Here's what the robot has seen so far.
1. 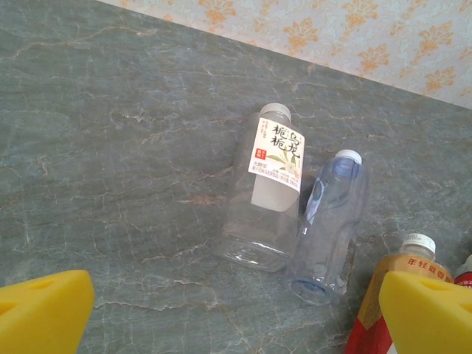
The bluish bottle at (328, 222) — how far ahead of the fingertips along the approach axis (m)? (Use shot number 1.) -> 0.159
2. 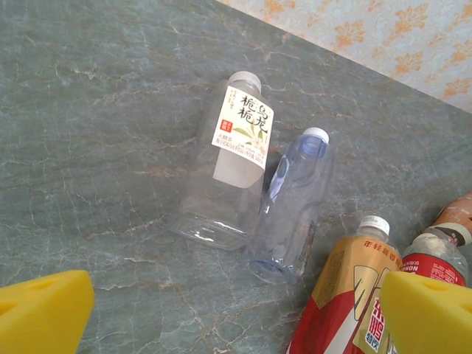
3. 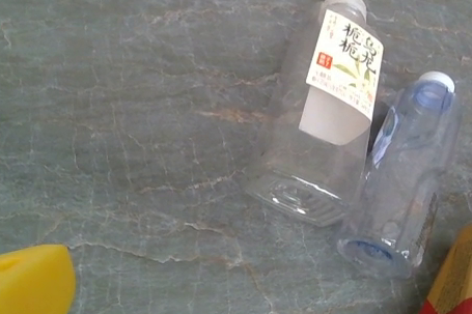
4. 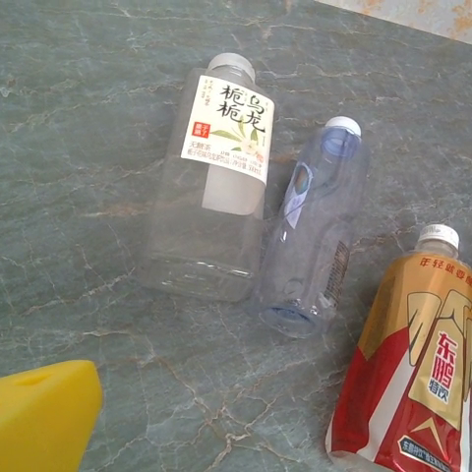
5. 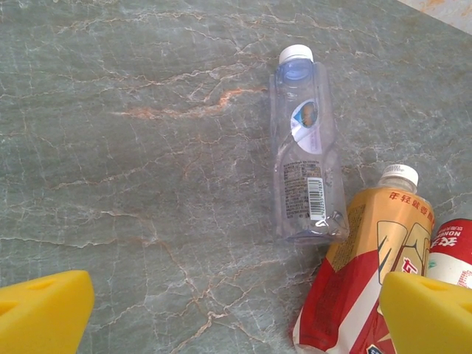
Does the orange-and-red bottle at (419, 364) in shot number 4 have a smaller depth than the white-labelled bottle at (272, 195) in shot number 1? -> Yes
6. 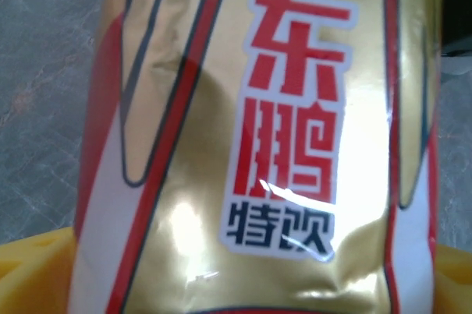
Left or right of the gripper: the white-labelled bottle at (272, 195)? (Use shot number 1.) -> right
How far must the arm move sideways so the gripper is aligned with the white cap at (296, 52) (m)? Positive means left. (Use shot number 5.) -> -0.054
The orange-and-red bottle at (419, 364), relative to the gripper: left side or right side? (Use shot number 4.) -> right
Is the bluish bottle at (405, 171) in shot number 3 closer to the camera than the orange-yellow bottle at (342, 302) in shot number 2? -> No
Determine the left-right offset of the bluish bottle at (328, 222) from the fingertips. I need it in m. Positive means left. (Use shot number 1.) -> -0.087
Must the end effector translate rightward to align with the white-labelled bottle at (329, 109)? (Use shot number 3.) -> Yes
